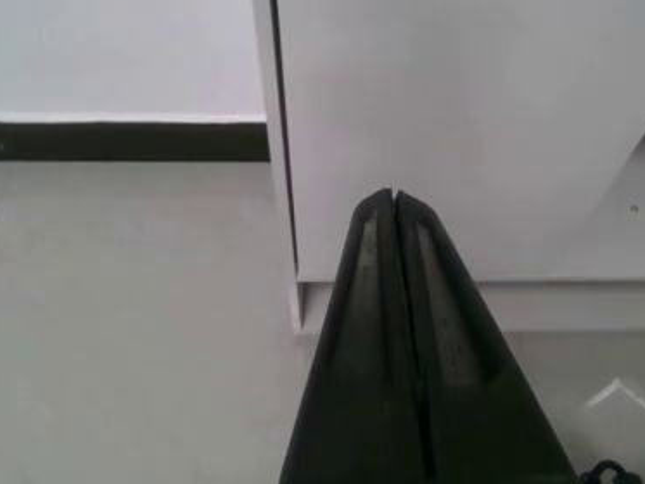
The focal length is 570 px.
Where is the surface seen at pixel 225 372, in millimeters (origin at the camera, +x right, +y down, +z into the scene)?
(-91, 124, 543)

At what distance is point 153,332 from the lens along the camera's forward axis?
1.844 ft

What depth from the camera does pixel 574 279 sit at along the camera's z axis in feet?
1.513

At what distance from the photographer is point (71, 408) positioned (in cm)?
52.8

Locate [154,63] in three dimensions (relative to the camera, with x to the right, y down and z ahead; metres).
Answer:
(-0.163, -0.174, 0.558)

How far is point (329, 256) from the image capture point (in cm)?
43.4

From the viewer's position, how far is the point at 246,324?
0.567m

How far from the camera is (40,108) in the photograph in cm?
60.4

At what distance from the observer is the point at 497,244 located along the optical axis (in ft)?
1.381

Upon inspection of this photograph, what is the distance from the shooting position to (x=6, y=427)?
52.0cm

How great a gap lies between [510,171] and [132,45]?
1.254ft

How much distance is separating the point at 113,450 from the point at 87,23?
38.5cm

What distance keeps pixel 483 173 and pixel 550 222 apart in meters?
0.081

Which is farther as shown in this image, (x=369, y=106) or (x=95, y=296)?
(x=95, y=296)

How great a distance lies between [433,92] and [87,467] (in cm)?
43.4

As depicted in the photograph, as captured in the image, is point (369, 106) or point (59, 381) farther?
point (59, 381)

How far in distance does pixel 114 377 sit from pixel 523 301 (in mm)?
400

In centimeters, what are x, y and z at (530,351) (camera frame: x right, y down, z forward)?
(20.6, 10.9, 55.7)

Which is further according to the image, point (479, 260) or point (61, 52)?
point (61, 52)

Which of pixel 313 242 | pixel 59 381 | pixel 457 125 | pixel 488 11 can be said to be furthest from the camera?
pixel 59 381

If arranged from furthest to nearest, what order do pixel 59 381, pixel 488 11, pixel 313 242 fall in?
pixel 59 381, pixel 313 242, pixel 488 11

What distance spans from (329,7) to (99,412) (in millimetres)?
428

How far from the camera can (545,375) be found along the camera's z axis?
0.545 meters
